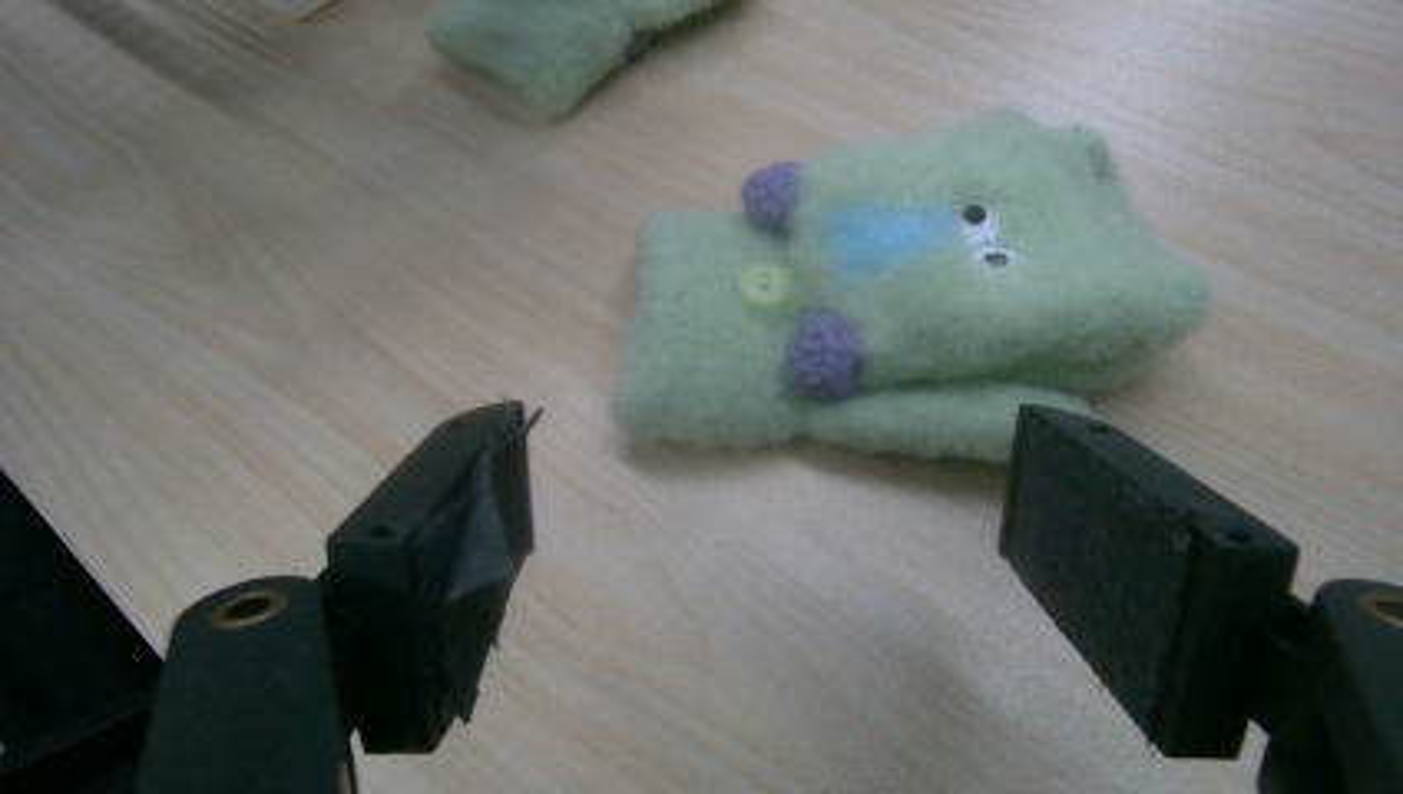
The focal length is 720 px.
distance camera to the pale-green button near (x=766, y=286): 14.9 cm
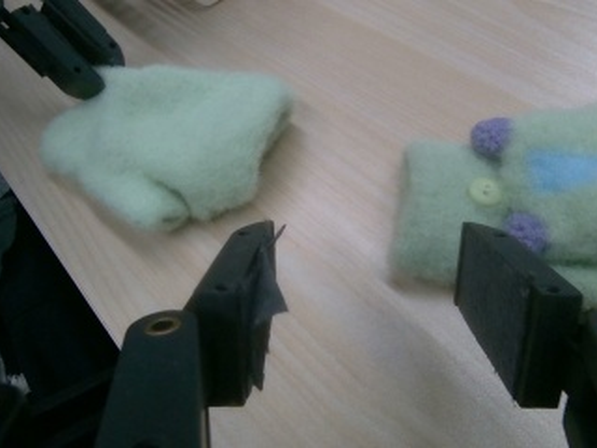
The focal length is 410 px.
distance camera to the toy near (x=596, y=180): 12.9 cm
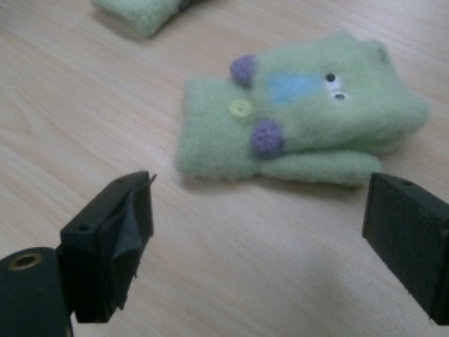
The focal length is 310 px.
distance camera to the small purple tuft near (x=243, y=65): 15.3 cm
